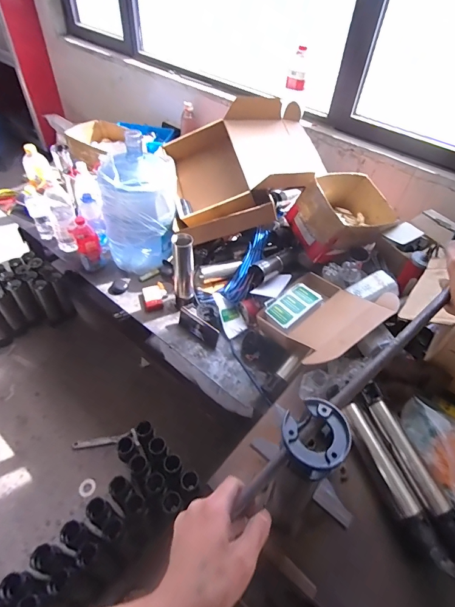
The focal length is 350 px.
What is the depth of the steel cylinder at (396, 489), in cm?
75.7
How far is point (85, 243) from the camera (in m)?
1.25
